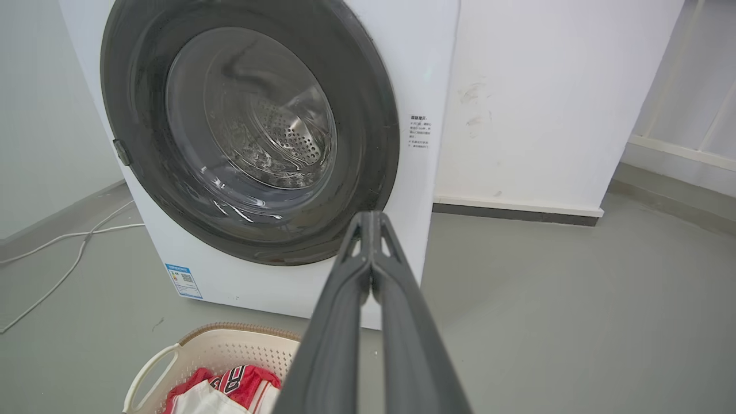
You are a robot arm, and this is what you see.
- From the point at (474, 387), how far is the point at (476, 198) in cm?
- 67.7 centimeters
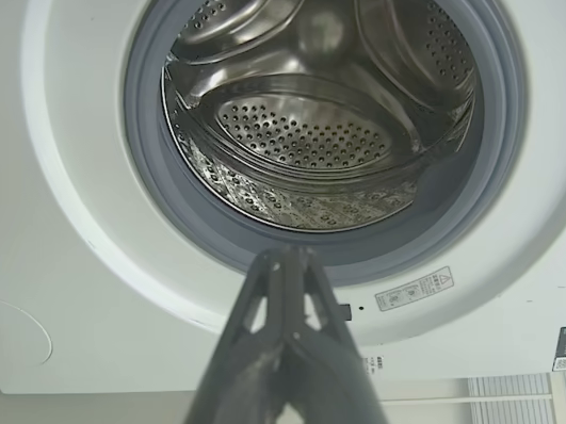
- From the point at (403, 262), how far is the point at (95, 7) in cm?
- 35.9 centimeters
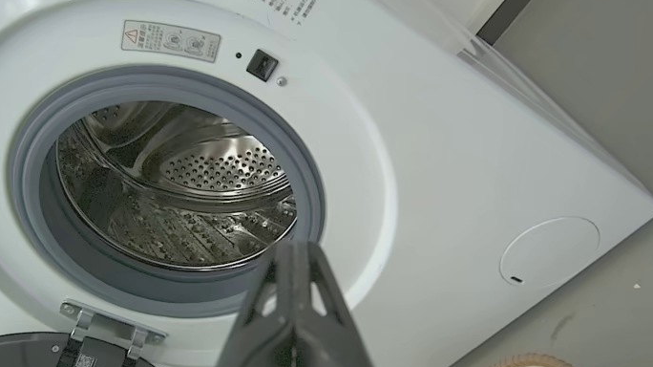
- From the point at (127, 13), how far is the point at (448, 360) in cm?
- 58.7 centimeters
